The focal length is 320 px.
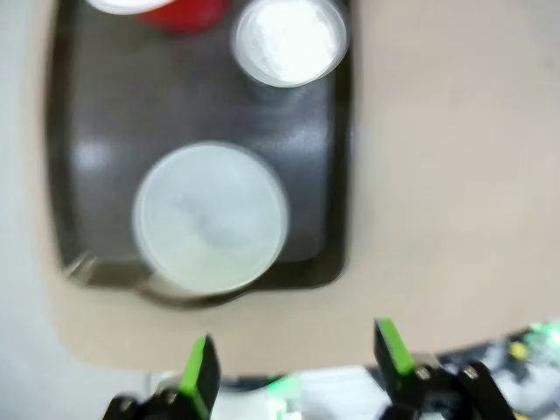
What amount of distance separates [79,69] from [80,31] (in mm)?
42

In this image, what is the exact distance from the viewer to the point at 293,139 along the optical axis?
0.872 ft

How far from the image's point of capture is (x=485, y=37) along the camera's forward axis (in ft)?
0.78

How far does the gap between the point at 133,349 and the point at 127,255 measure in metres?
0.12

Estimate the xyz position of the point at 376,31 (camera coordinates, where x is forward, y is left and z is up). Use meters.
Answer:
(0.240, -0.086, 0.163)

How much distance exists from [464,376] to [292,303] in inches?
8.97

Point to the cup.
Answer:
(176, 11)

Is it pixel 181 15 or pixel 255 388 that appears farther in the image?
pixel 255 388

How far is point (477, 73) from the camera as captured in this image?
249 mm

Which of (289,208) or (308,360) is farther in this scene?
(308,360)

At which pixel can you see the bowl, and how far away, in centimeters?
(211,218), 28.1 centimeters

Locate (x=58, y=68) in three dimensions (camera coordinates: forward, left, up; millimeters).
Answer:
(231, 215, 142)

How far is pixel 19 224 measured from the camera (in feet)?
0.91

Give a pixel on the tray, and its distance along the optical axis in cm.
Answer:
(97, 149), 26.2 cm

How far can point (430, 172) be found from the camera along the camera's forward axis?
0.28 m

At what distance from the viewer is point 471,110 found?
0.851 ft

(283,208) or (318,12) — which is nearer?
(318,12)

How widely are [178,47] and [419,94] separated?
0.22 m

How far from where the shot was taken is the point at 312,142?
267mm

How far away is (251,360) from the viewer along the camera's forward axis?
1.054 ft
